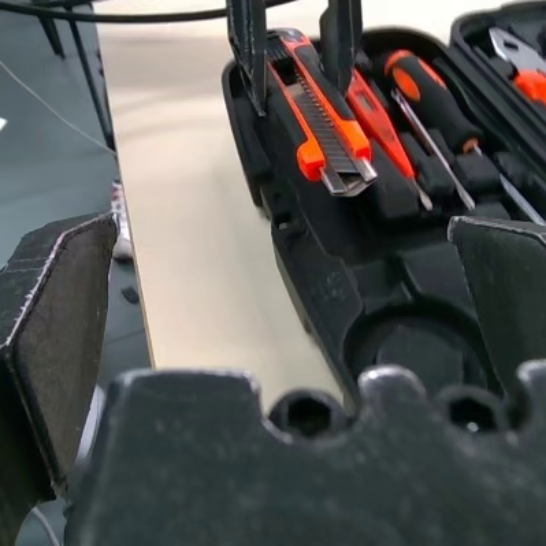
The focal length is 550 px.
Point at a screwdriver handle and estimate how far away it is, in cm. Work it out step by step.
Position in the image: (422, 86)
Endpoints: (417, 113), (447, 89)
Span in the image = sqrt((447 - 417)^2 + (113 - 89)^2) = 38 px
Actual span ≈ 2.2 cm
Distance = focal length * actual span / span in the image = 550 * 2.2 / 38 = 31.8 cm
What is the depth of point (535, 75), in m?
0.305
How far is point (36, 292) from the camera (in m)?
0.065
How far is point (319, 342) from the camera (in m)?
0.206
